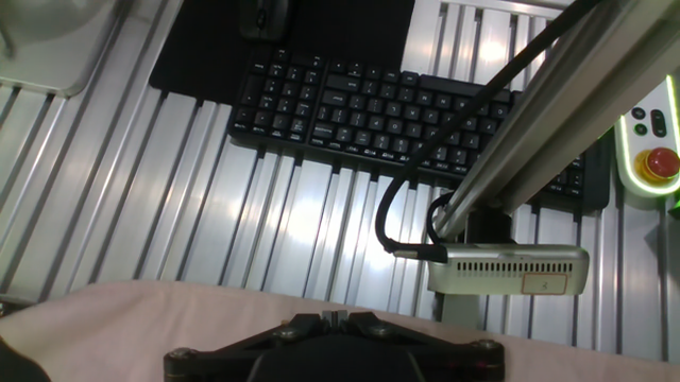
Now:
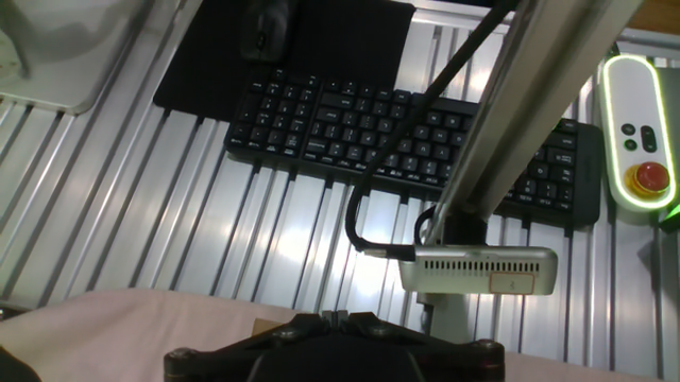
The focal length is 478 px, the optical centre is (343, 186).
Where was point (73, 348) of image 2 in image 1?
[80, 341]
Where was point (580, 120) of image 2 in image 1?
hidden
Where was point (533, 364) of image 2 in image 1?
[543, 350]
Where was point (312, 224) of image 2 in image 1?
[321, 210]
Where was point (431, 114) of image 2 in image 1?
[441, 97]
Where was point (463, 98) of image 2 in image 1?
[471, 79]
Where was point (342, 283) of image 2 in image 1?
[352, 271]
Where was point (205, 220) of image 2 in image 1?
[210, 206]
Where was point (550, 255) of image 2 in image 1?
[583, 254]
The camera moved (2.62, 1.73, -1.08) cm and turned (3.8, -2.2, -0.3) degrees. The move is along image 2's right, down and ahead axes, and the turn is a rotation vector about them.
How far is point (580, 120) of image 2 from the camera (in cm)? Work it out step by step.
In image 1: hidden, so can't triangulate
Depth ≈ 51.7 cm
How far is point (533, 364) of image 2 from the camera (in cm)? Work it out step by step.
In image 1: (543, 350)
Lens distortion: small
With the camera's turn undone = (543, 350) rotated by (-3.8, 2.2, 0.3) degrees = (569, 391)
Parallax in x = 569 - 533 = 36 px
Pixels from centre = 569 - 343 = 226 px
Depth = (focal length * move right - pixels from centre * move ahead) / parallax = (478 * 2.62 - 226 * (-1.08)) / 36 = (1252.36 - (-244.08)) / 36 = 1496.44 / 36 = 41.6 cm
